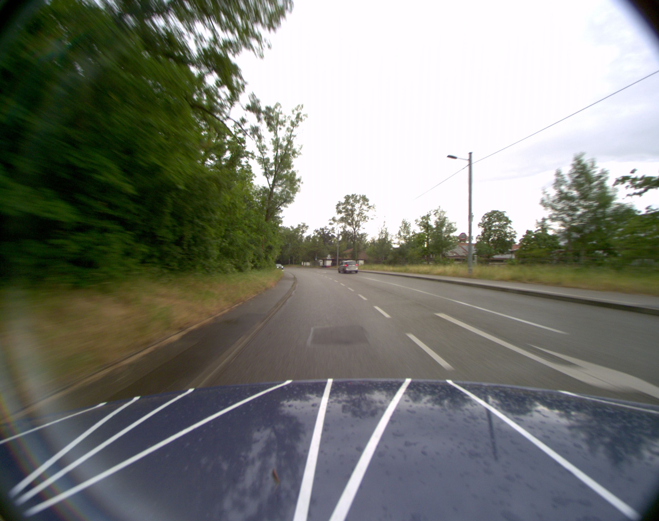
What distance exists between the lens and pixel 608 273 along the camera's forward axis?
1126 centimetres

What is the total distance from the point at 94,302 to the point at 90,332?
1.36 meters

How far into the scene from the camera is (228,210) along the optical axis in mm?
9571

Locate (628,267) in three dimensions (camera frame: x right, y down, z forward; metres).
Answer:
(15.24, 0.21, 11.84)

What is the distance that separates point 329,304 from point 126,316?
6.10m

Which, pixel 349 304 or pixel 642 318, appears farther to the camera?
pixel 349 304

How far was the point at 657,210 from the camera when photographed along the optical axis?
31.3m

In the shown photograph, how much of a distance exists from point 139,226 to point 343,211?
44.6 meters

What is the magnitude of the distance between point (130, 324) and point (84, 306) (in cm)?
135

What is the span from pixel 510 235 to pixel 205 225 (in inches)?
2336

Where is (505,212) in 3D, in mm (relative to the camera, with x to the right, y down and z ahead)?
(40059, -11560, 53229)

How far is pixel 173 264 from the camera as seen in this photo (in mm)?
8003

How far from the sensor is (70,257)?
4.28 m

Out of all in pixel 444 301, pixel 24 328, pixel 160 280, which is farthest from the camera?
pixel 444 301

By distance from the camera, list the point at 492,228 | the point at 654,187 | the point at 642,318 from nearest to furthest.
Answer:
the point at 642,318, the point at 654,187, the point at 492,228

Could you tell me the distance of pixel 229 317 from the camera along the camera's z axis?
6.38 metres

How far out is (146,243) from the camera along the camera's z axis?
7.92 metres

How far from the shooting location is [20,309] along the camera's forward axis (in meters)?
3.79

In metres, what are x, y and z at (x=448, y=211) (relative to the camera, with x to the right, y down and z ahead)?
(15.42, -6.74, 30.29)

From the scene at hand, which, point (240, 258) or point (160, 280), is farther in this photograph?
point (240, 258)

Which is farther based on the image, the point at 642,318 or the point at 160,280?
the point at 160,280

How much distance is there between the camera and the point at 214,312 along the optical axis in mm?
6650

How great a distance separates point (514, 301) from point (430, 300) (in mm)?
2713
